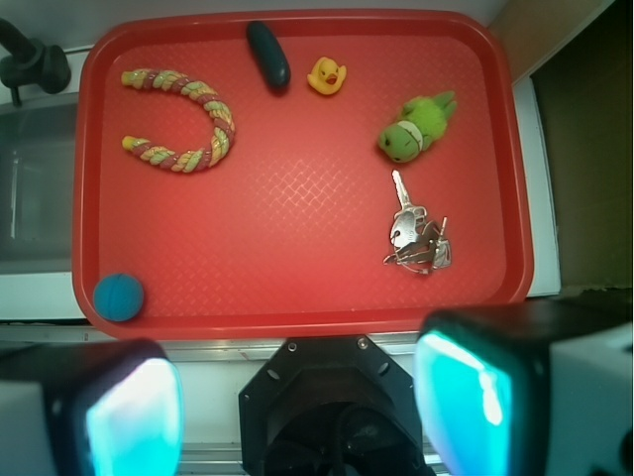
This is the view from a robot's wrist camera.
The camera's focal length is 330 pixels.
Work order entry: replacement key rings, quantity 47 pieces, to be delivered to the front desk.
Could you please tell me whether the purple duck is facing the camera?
There is no purple duck here, as the small duck is yellow with an orange beak.
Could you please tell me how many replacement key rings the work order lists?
The work order lists 47 pieces.
Depth of the green plush toy at 414,127 from the viewer?
approximately 275 mm
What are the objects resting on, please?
A red plastic tray
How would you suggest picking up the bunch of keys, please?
Please grip the bunch firmly around the ring and the keys together so that nothing dangles or snags.
